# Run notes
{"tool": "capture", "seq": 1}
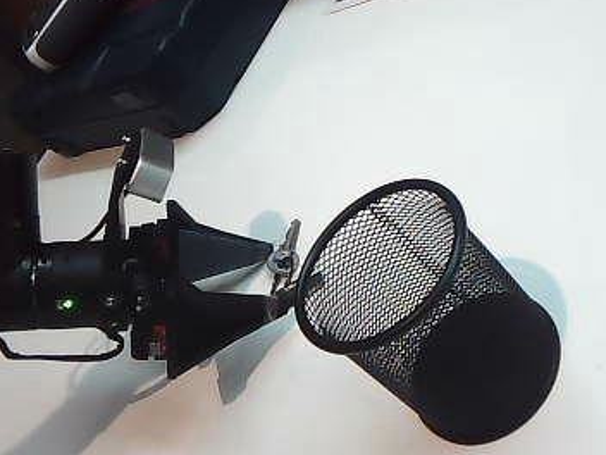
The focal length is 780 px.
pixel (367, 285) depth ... 38.5 cm.
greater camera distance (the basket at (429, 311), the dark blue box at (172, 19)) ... The dark blue box.
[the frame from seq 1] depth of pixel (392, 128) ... 58.2 cm.
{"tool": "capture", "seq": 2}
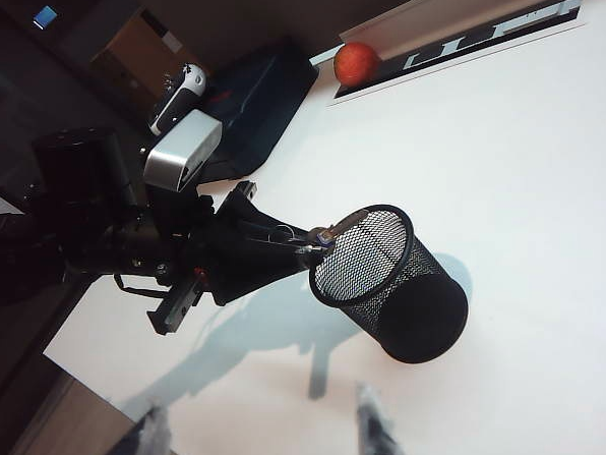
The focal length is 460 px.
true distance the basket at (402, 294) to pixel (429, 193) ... 18.7 cm.
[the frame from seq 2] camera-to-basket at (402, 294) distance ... 32.7 cm.
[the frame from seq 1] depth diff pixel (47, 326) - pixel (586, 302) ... 12.4 cm.
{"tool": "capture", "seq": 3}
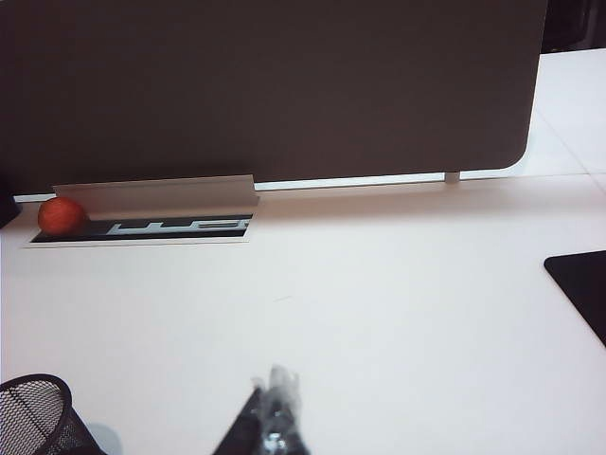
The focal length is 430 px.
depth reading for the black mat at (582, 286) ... 47.5 cm.
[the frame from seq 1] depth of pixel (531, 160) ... 46.4 cm.
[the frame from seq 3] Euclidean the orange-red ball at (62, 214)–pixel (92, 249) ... 9.4 cm.
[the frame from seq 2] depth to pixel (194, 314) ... 64.7 cm.
